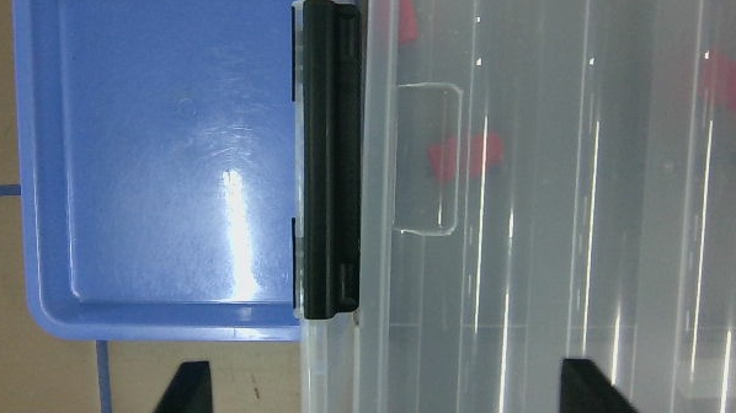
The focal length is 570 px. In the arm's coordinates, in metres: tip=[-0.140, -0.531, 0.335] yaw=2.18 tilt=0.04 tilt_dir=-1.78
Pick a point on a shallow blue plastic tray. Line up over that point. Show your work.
Shallow blue plastic tray: pixel (152, 38)
Going straight down, the gripper lands at: (371, 199)
Offset right in the image ≈ -0.186 m
Offset up in the image ≈ 0.139 m
Image right, in the arm's axes = (cos(yaw), sin(yaw)) = (cos(2.18), sin(2.18)) = (-0.572, 0.820)
Image up, in the arm's axes = (-sin(yaw), cos(yaw)) = (-0.820, -0.572)
Move = offset right * image right + offset up * image up = -0.186 * (-0.572, 0.820) + 0.139 * (-0.820, -0.572) = (-0.008, -0.232) m
Target = tip + move = (-0.140, -0.531) + (-0.008, -0.232) = (-0.148, -0.763) m
Distance to move = sqrt((-0.008)^2 + (-0.232)^2) = 0.232 m
Lined up already (within 0.02 m)? 0.232 >= 0.02, so no
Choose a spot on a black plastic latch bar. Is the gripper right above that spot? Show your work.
Black plastic latch bar: pixel (332, 65)
Going straight down, the gripper lands at: (371, 199)
Offset right in the image ≈ -0.023 m
Offset up in the image ≈ 0.099 m
Image right, in the arm's axes = (cos(yaw), sin(yaw)) = (cos(2.18), sin(2.18)) = (-0.572, 0.820)
Image up, in the arm's axes = (-sin(yaw), cos(yaw)) = (-0.820, -0.572)
Move = offset right * image right + offset up * image up = -0.023 * (-0.572, 0.820) + 0.099 * (-0.820, -0.572) = (-0.068, -0.075) m
Target = tip + move = (-0.140, -0.531) + (-0.068, -0.075) = (-0.208, -0.606) m
Distance to move = sqrt((-0.068)^2 + (-0.075)^2) = 0.101 m
Lined up (within 0.02 m)? 0.101 >= 0.02, so no
